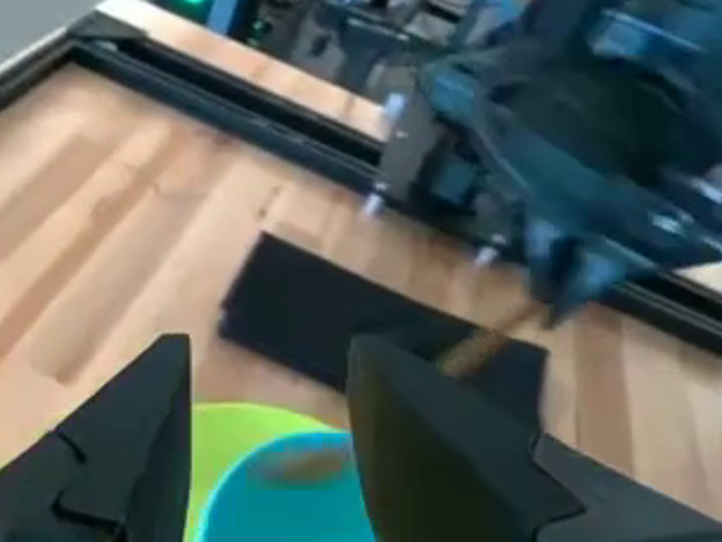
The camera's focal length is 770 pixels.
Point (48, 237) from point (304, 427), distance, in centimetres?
22.4
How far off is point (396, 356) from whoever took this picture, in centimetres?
10.1
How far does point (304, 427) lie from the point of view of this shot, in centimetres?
45.7
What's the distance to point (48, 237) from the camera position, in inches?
20.1
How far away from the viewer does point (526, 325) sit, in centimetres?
65.8
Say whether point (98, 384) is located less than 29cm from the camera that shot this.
no
